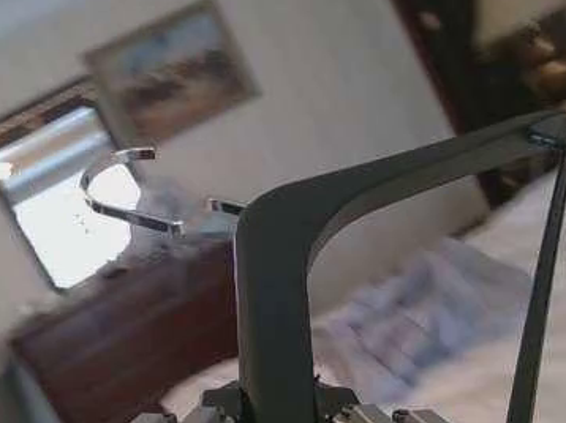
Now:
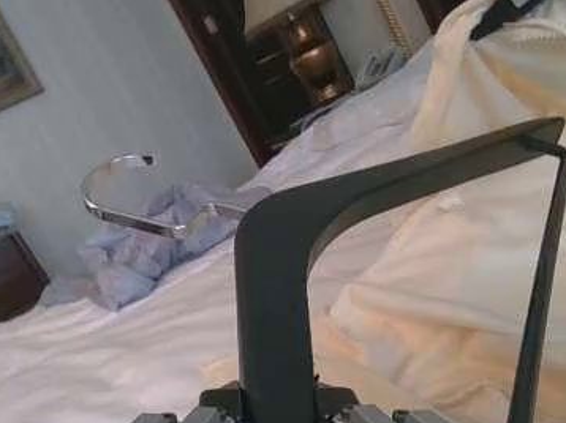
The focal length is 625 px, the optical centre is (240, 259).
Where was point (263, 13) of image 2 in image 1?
[497, 21]
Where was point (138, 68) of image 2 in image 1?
[352, 69]
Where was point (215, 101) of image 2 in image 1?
[430, 102]
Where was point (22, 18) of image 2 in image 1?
[244, 23]
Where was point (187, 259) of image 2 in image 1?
[442, 356]
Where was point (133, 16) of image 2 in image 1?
[351, 15]
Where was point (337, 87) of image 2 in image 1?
out of view
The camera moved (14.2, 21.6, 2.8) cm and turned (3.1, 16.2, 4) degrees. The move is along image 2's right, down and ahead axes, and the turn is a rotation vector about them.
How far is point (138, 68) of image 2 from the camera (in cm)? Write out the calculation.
Match in image 1: (352, 69)
Lens distortion: small
Without the rotation = (352, 69) rotated by (-3.1, -16.2, -4) degrees = (162, 106)
Disparity in y = 106 - 68 = 38 px
Pixels from centre = 106 - 259 = -153 px
Depth = (focal length * move down - pixels from centre * move ahead) / disparity = (625 * 21.6 - (-153) * 2.8) / 38 = (13500 - (-428.4)) / 38 = 13928.4 / 38 = 366.5 cm
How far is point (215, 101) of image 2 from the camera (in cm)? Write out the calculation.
Match in image 1: (430, 102)
Lens distortion: small
Without the rotation = (430, 102) rotated by (-3.1, -16.2, -4) degrees = (237, 137)
Disparity in y = 137 - 101 = 36 px
Pixels from centre = 137 - 259 = -122 px
Depth = (focal length * move down - pixels from centre * move ahead) / disparity = (625 * 21.6 - (-122) * 2.8) / 36 = (13500 - (-341.6)) / 36 = 13841.6 / 36 = 384.5 cm
